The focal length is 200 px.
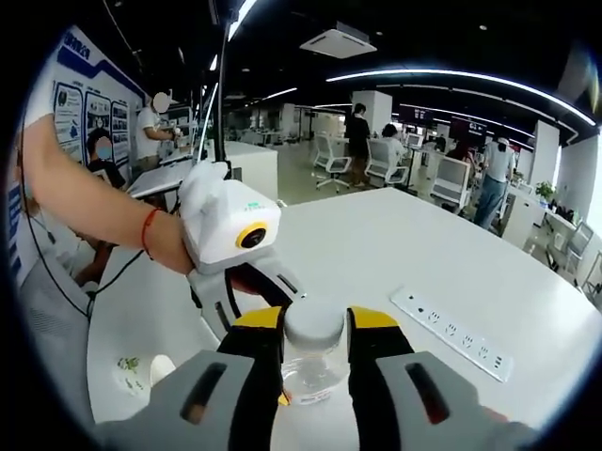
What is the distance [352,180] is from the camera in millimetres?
3352

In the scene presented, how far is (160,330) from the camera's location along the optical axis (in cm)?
20.6

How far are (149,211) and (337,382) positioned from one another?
304mm

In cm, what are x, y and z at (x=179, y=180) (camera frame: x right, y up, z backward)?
(-33.9, 9.5, -41.8)

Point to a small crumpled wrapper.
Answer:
(141, 369)

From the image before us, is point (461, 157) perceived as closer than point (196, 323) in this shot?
No

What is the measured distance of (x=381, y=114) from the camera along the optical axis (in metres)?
4.533

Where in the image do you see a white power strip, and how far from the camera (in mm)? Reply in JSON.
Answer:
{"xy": [451, 334], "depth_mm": 226}

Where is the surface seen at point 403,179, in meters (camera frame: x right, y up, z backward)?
(1.370, 0.571, -2.700)

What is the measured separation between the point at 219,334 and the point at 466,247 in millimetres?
637

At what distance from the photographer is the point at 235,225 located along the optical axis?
0.125 metres

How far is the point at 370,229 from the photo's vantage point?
54.4 cm

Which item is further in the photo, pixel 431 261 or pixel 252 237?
pixel 431 261

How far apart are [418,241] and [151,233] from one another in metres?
0.574

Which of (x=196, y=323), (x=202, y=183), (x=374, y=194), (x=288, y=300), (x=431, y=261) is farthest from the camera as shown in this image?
(x=374, y=194)

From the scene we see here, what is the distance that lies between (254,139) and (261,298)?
16.783ft

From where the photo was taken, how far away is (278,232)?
50.7 centimetres

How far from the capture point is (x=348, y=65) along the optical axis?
359.4 centimetres

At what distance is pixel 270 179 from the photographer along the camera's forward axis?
2.036 metres

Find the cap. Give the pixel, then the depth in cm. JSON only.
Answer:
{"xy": [315, 324], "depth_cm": 9.5}
